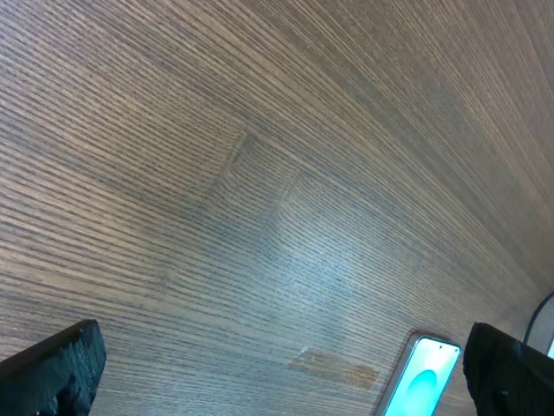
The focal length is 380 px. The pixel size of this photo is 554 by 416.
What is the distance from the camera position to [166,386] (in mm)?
186

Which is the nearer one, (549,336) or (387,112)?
(387,112)

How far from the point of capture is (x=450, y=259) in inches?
11.57

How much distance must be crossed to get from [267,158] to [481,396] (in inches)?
5.28

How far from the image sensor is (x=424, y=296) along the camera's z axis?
0.937 ft

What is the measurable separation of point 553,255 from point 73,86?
1.548ft

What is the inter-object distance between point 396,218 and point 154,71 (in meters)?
0.173

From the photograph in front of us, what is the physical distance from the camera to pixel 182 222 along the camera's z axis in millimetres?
172

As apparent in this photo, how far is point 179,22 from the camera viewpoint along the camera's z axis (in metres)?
0.153

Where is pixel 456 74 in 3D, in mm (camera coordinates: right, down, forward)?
(122, -90, 248)

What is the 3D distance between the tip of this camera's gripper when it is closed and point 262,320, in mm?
117

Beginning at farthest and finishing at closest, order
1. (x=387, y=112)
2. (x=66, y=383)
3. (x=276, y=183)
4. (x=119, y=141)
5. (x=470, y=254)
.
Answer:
1. (x=470, y=254)
2. (x=387, y=112)
3. (x=276, y=183)
4. (x=119, y=141)
5. (x=66, y=383)

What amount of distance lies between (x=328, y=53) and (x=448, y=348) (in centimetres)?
25.2

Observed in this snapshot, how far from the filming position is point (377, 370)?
27.5 centimetres

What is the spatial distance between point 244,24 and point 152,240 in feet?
0.340

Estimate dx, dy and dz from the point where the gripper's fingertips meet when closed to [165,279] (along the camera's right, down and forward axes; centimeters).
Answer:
(-5.4, -0.1, 7.9)

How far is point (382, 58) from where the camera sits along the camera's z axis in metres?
0.212

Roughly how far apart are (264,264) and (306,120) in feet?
0.257

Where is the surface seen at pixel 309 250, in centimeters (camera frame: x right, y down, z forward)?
(1.9, 2.4, 21.5)

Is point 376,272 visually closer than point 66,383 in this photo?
No

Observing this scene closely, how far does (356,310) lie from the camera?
247 millimetres

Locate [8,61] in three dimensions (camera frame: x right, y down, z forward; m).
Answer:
(-0.090, -0.049, 0.128)

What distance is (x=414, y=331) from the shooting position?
0.950 feet

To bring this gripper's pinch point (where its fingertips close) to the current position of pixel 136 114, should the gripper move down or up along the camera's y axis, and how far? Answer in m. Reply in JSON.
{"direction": "up", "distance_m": 0.071}

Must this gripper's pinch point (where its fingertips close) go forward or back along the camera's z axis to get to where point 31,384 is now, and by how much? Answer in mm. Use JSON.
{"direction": "back", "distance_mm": 25}

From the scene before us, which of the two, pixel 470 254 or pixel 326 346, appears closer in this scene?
pixel 326 346

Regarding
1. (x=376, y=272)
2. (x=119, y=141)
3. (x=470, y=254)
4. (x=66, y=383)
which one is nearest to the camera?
(x=66, y=383)
